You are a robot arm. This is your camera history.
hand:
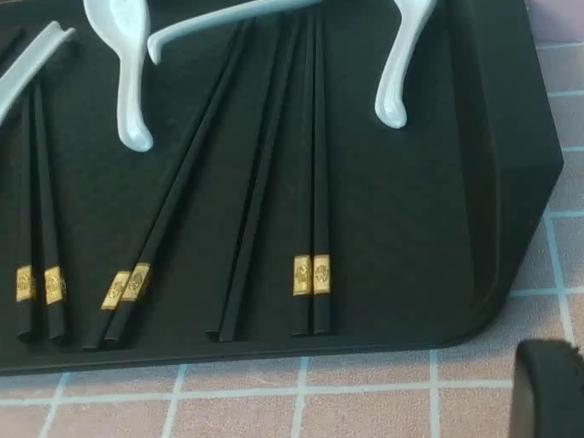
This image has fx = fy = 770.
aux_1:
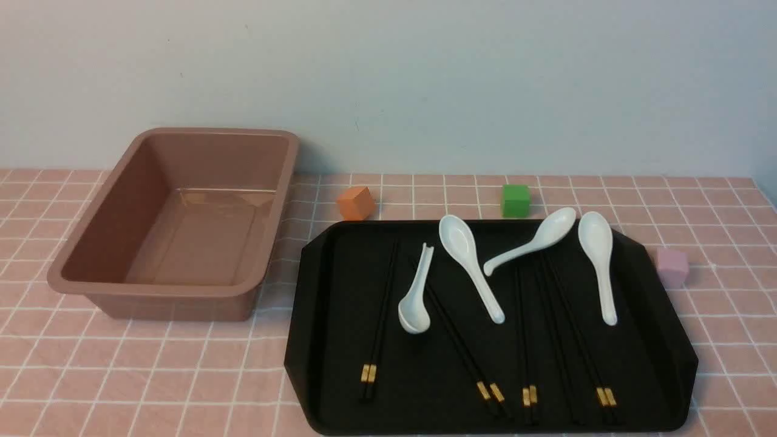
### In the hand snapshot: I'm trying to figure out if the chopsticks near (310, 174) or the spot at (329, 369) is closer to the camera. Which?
The spot at (329, 369)

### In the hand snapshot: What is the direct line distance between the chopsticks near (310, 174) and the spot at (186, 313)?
3.5 in

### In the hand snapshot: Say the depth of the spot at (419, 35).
16.5 in

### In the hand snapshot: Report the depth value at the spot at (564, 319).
10.9 in

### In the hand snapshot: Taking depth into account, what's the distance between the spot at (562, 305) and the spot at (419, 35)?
7.6 in

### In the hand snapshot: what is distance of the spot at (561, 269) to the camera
11.6 in

